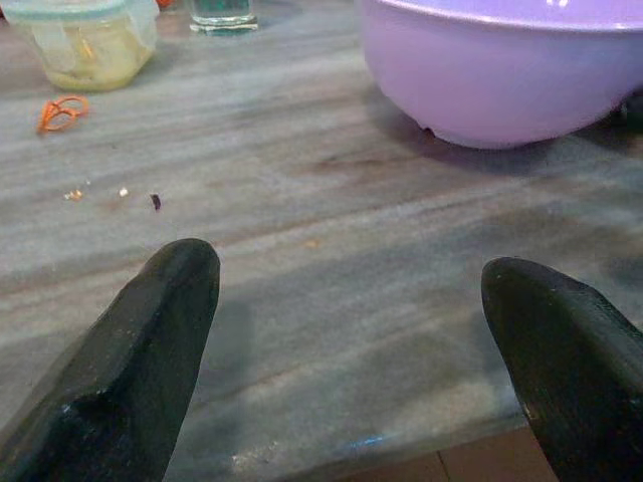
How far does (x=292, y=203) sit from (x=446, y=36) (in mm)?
83

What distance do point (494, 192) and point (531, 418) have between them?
11.6 cm

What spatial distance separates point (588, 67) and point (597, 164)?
78 millimetres

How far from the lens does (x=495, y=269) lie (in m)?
0.096

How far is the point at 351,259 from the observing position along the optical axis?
0.470 feet

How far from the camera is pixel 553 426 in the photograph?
72 millimetres

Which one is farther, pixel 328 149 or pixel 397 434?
pixel 328 149

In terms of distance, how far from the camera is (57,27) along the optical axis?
8.42 inches

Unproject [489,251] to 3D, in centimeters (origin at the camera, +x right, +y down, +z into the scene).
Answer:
(6.0, 0.4, 14.7)

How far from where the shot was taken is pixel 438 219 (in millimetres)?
160

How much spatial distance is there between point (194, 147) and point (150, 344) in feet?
0.505

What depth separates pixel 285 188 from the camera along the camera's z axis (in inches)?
6.87

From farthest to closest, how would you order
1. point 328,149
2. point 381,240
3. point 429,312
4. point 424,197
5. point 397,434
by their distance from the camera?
point 328,149 > point 424,197 > point 381,240 > point 429,312 > point 397,434

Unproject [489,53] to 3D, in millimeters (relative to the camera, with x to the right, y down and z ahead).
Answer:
(55, -63, 135)

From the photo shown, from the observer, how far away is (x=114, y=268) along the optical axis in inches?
5.45

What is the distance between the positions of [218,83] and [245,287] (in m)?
0.176

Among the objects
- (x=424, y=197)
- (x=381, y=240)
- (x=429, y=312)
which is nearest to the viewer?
(x=429, y=312)

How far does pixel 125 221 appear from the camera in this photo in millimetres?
157

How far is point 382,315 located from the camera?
0.413 feet

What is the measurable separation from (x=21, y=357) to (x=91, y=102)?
17.5 cm

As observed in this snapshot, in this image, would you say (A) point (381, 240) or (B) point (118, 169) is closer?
(A) point (381, 240)

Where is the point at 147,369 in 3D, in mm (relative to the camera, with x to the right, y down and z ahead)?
(-28, 20, 62)

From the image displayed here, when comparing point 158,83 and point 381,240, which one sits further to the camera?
point 158,83
